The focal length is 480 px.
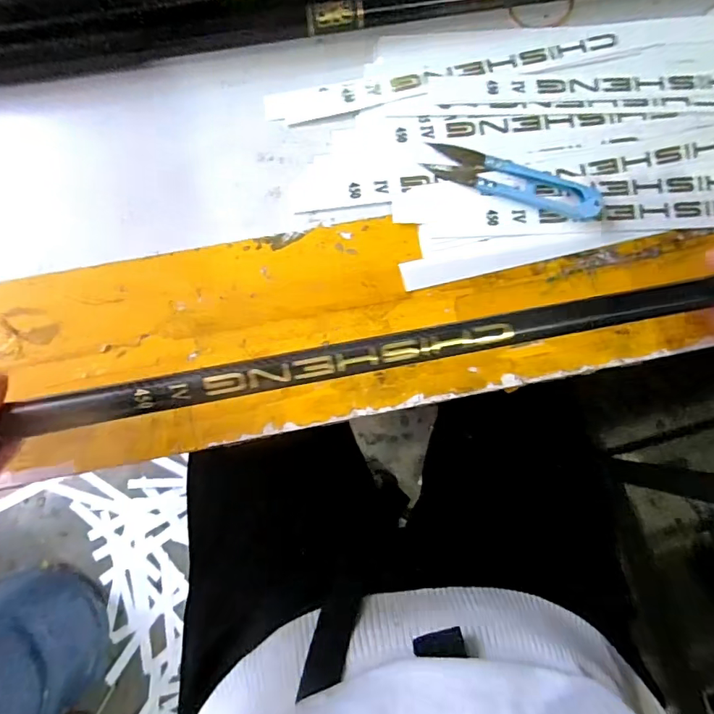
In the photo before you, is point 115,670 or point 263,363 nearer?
point 263,363

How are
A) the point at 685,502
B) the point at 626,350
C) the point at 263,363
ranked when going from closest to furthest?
the point at 263,363 → the point at 626,350 → the point at 685,502

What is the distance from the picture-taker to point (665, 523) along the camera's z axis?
2.952 ft

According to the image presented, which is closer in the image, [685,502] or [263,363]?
[263,363]

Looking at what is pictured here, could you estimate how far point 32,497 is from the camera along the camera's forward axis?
949mm

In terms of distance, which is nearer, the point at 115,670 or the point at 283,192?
the point at 283,192

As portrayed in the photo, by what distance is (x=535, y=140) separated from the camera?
28.6cm

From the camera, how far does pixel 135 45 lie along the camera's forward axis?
28.6 cm

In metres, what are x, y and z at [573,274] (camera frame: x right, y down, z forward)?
(0.125, -0.048, 0.277)

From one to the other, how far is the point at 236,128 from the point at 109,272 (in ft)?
0.371

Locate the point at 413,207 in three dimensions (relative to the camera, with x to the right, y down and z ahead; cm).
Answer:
(3.3, -8.7, 27.9)

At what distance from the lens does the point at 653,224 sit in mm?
281

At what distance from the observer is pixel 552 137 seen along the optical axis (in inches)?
11.31

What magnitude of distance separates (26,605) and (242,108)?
1.017m

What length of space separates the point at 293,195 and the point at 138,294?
0.106m

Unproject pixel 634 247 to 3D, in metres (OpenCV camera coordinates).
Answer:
(0.161, -0.064, 0.278)

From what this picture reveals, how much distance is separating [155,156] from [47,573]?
954mm

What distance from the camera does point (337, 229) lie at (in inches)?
11.03

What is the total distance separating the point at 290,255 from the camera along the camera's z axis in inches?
10.89

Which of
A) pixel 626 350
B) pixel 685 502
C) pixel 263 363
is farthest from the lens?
pixel 685 502

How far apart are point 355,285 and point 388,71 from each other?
0.134 m

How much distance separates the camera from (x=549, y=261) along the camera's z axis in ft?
0.916

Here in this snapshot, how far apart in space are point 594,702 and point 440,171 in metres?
0.318
